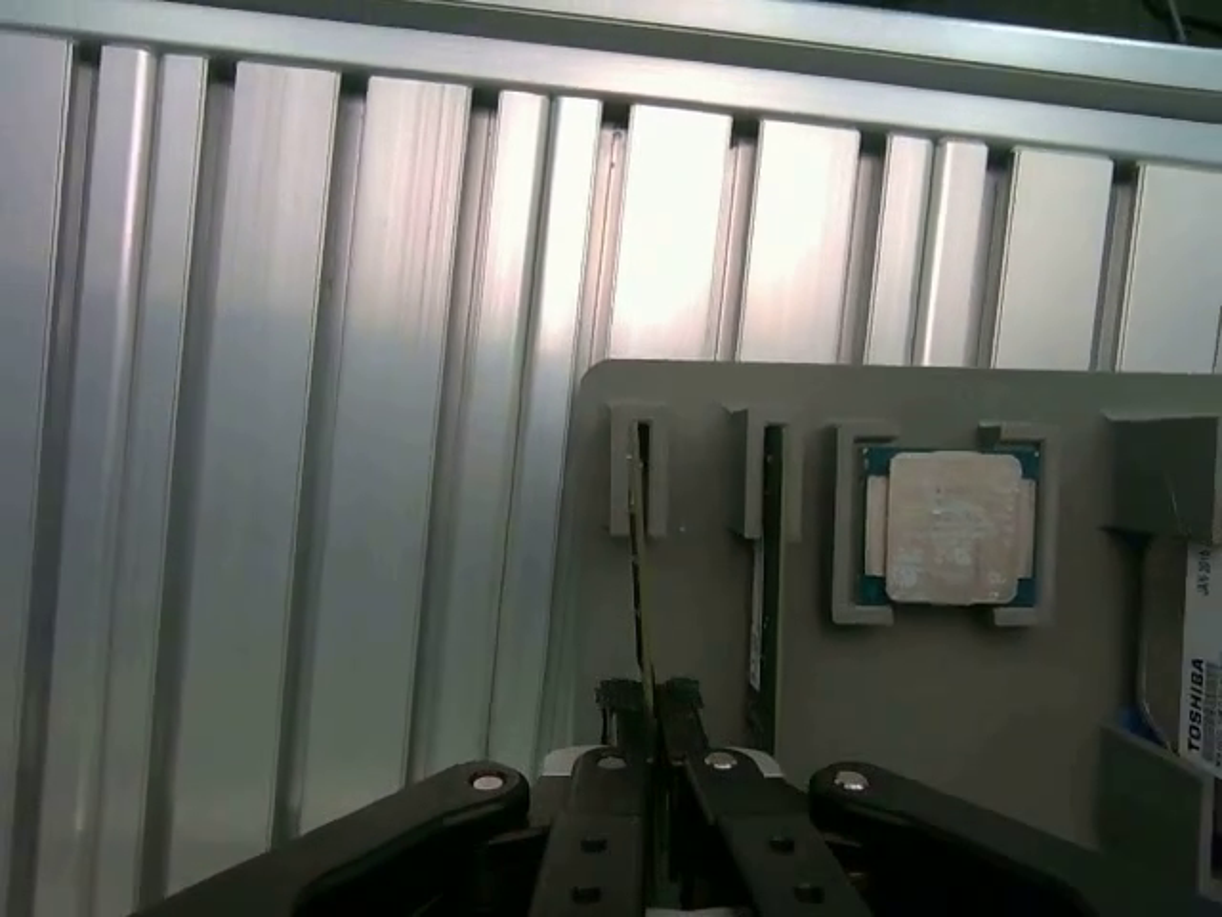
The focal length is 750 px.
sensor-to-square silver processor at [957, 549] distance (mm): 209
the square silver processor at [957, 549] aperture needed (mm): 43
